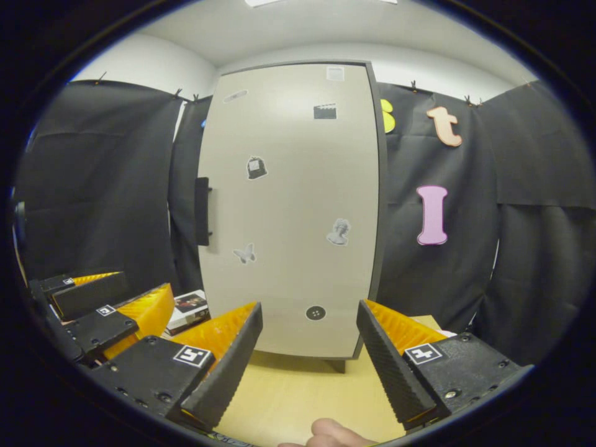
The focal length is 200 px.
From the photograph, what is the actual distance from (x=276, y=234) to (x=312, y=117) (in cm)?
24.3

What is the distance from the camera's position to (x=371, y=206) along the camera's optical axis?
0.31m

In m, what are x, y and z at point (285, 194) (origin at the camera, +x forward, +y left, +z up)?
(0.325, 0.020, 0.054)

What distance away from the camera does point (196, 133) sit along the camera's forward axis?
0.86 m

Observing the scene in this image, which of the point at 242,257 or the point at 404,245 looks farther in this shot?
the point at 404,245

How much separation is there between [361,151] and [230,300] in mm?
402

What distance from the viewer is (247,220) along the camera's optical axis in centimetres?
33.8

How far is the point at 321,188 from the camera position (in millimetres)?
316

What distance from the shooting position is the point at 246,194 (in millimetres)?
333

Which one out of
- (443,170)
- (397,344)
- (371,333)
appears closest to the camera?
(397,344)

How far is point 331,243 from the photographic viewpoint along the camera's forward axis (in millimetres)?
325

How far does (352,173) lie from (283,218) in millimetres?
142

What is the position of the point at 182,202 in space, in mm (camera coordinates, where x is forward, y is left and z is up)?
(891, 587, 126)

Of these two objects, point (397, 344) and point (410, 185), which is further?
point (410, 185)

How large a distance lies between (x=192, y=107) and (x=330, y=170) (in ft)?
3.69

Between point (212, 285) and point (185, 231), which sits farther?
point (185, 231)

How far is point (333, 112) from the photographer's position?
0.29m

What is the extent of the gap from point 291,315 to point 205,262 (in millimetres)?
208

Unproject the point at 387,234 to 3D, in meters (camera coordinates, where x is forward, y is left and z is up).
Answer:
(0.766, -0.368, -0.050)

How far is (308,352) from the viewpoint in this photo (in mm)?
360

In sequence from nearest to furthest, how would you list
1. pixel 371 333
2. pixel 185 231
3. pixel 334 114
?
pixel 371 333, pixel 334 114, pixel 185 231

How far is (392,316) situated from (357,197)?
0.24 metres

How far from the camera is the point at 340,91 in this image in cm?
28.7
